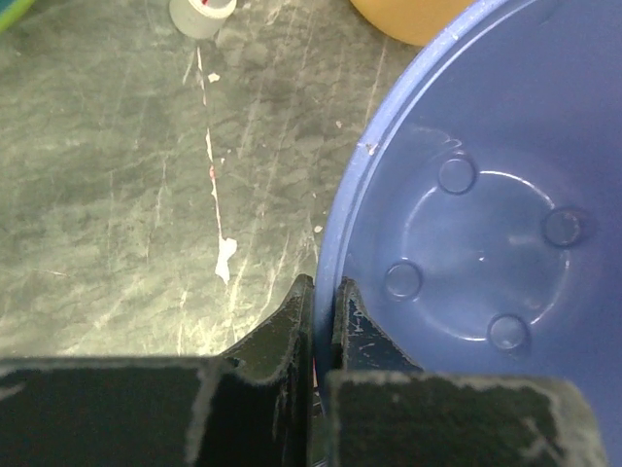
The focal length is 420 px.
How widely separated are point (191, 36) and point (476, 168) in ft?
0.744

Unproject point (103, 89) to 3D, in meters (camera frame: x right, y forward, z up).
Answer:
(-0.132, 0.281, 0.093)

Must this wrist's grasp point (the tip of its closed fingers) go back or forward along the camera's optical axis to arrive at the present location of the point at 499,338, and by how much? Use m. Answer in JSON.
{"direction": "forward", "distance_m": 0.025}

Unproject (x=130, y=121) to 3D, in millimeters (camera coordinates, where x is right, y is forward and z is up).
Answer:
(-119, 289, 74)

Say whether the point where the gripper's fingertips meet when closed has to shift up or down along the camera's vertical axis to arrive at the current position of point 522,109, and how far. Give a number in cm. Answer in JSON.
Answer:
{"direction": "up", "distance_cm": 6.5}

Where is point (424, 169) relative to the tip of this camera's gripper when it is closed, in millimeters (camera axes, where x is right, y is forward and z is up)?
(36, 9, 43)

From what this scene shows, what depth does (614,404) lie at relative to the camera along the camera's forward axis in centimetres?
16.2

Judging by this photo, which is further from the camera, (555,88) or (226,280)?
(226,280)

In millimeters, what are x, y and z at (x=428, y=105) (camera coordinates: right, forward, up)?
(40, 138, 43)

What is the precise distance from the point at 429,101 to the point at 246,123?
8.47 inches

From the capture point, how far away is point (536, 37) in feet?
0.442

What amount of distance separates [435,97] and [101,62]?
23.5 cm

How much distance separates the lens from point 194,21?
0.277m

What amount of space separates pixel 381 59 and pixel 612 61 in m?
0.277

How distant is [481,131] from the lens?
15.6 centimetres

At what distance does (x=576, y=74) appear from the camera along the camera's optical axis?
0.472 feet

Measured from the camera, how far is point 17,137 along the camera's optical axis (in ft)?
0.853

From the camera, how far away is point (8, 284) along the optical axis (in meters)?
0.258

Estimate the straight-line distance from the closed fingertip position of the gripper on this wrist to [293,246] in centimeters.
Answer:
20.1

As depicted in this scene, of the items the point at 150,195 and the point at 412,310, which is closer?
the point at 412,310

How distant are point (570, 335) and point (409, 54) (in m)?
0.329

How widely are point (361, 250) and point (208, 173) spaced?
19.5 cm

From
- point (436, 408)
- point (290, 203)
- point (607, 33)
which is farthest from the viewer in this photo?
point (290, 203)

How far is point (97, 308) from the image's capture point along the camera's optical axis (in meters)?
0.280

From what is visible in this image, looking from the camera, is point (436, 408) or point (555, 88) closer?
point (436, 408)

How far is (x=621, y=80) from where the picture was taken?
5.63 inches

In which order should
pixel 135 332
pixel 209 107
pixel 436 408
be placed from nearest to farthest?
pixel 436 408, pixel 135 332, pixel 209 107
